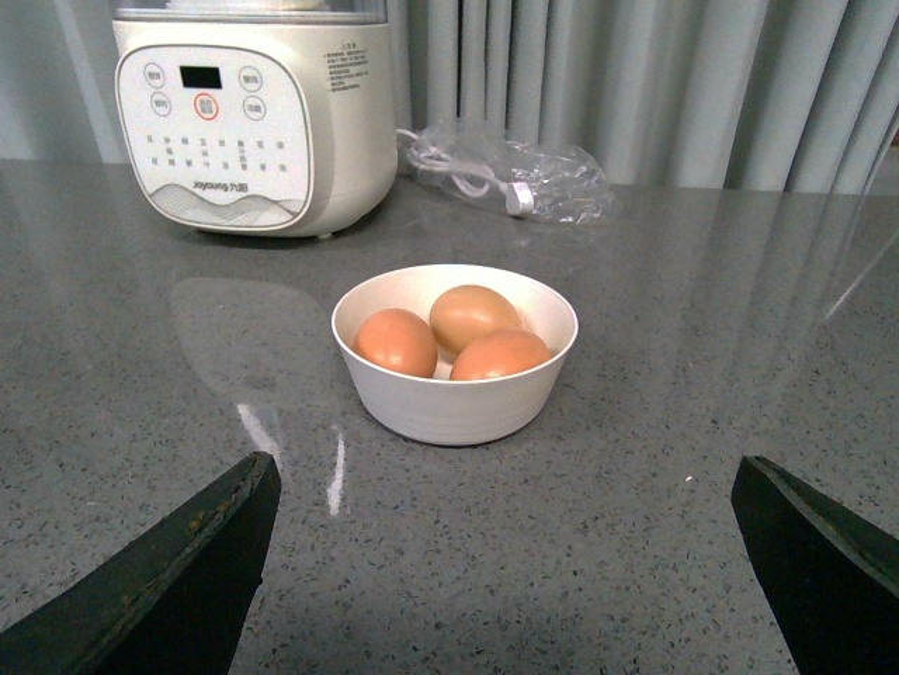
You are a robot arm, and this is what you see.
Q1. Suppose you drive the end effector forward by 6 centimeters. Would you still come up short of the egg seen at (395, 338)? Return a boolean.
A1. true

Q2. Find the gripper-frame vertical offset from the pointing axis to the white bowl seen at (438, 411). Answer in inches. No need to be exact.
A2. down 3 inches

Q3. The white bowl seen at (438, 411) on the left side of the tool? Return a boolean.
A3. true

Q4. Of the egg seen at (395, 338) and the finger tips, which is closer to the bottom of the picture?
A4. the finger tips

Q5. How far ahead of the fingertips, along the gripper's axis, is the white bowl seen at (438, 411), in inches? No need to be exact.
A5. 5 inches

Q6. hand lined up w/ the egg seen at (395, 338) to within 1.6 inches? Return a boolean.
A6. false

